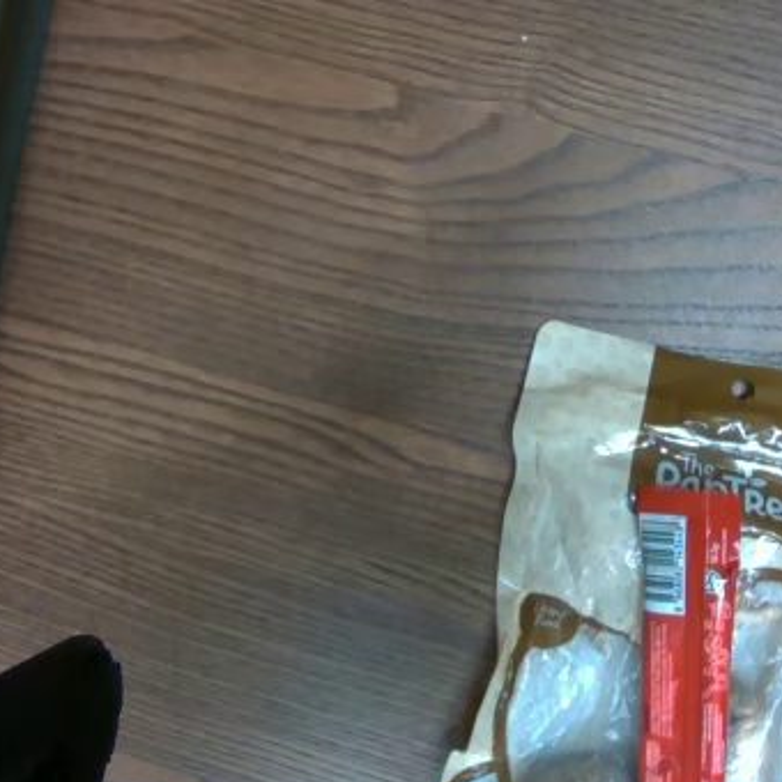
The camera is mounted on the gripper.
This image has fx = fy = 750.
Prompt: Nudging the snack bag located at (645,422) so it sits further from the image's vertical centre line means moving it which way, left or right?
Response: right

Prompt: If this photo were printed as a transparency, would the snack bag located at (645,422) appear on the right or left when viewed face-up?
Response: right

